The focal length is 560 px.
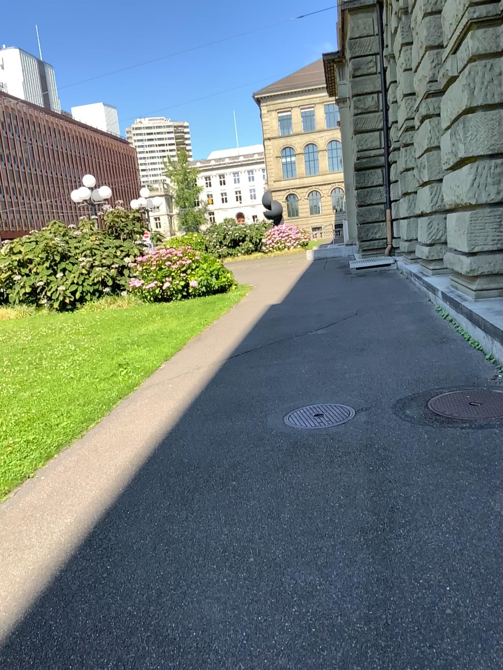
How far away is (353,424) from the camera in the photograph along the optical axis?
4.16 meters

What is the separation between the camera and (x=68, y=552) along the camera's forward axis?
2822mm

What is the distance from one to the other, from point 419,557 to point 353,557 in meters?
0.28

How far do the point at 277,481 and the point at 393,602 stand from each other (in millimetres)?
1259

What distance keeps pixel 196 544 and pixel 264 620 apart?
26.6 inches

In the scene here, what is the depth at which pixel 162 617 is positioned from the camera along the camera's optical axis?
226cm

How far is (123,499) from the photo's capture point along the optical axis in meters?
3.31

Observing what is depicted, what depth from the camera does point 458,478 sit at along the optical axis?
3.08 metres

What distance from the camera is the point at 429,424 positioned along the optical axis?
12.9 ft

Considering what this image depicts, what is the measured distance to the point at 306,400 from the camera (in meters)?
4.84

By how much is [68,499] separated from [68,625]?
1193 mm

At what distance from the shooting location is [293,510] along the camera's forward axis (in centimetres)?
298

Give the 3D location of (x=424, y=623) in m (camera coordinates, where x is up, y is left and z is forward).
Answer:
(-1.07, -0.63, 2.03)

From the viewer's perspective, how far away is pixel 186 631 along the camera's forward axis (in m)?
2.17

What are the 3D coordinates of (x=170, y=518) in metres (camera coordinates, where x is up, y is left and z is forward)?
(-1.04, 0.44, 3.04)

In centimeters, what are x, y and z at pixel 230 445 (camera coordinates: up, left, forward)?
(-85, 14, 402)
